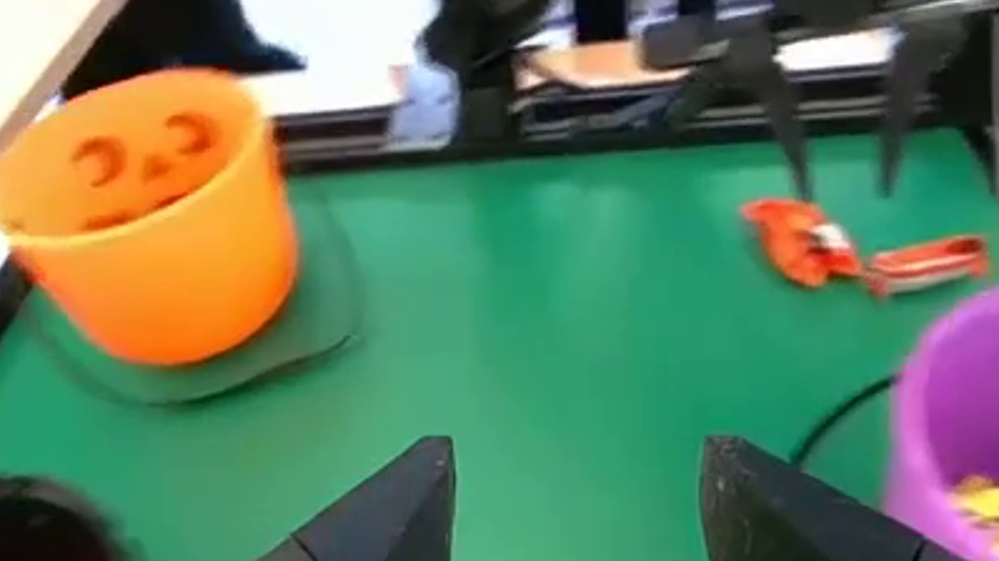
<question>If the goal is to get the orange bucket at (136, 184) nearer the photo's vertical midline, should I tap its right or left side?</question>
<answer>left</answer>
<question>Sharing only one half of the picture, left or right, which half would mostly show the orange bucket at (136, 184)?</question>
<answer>left</answer>
